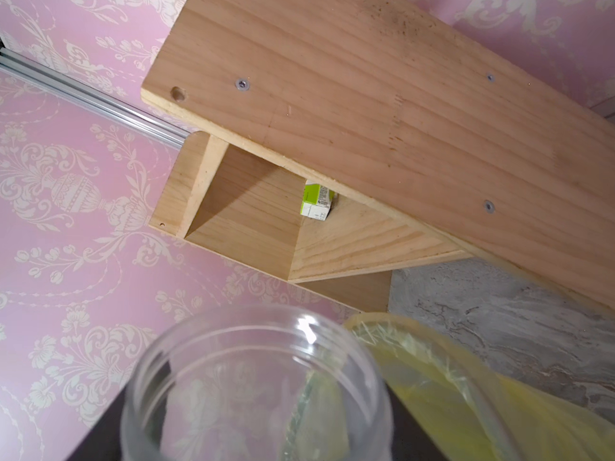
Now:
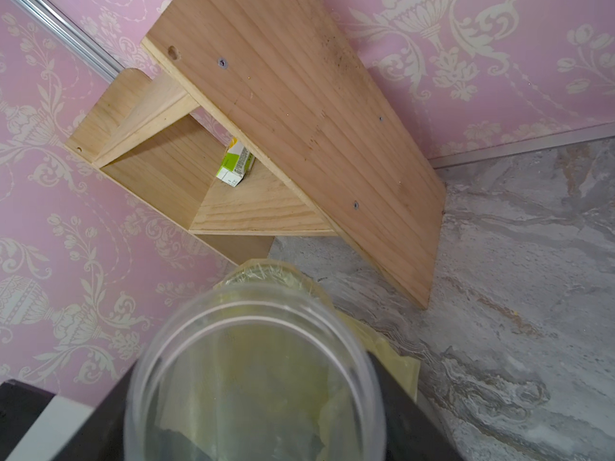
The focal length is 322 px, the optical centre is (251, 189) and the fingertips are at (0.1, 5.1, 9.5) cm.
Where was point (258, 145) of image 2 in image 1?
[313, 168]
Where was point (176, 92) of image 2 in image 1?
[209, 138]
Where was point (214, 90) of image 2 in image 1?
[238, 120]
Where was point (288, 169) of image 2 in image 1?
[365, 186]
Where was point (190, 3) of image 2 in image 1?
[188, 33]
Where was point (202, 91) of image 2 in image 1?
[223, 126]
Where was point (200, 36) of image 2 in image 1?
[208, 63]
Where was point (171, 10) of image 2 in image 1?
[167, 49]
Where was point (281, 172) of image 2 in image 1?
[357, 192]
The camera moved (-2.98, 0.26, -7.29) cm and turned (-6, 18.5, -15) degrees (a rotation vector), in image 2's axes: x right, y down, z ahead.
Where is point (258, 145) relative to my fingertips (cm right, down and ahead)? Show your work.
Match in image 1: (313, 168)
Lens distortion: small
With the camera's turn undone = (313, 168) rotated by (6, -18.5, 15) degrees = (217, 138)
Shift in x = 217 - 258 = -41 px
Pixels from centre = 217 - 251 = -34 px
Depth = (focal length * move right - pixels from centre * move ahead) / shift = (322 * (-2.98) - (-34) * (-7.29)) / (-41) = (-959.56 - 247.86) / (-41) = -1207.42 / (-41) = 29.4 cm
Right of the camera ≈ 0.6 cm
Down from the camera ≈ -3.7 cm
From the fingertips = (right, down, depth) - fingertips = (0.6, -3.7, 29.4) - (0.1, 5.1, 9.5) = (0.5, -8.8, 19.9) cm
Between the fingers? no
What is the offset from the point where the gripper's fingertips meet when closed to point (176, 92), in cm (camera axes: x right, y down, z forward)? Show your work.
Match in image 1: (209, 138)
Lens distortion: small
With the camera's turn undone = (209, 138) rotated by (6, -18.5, 15) degrees = (115, 71)
Shift in x = 115 - 176 = -61 px
Pixels from centre = 115 - 251 = -136 px
Depth = (focal length * move right - pixels from centre * move ahead) / shift = (322 * (-2.98) - (-136) * (-7.29)) / (-61) = (-959.56 - 991.44) / (-61) = -1951 / (-61) = 32.0 cm
Right of the camera ≈ -7.5 cm
Down from the camera ≈ -8.9 cm
From the fingertips = (right, down, depth) - fingertips = (-7.5, -8.9, 32.0) - (0.1, 5.1, 9.5) = (-7.6, -14.0, 22.5) cm
Between the fingers? no
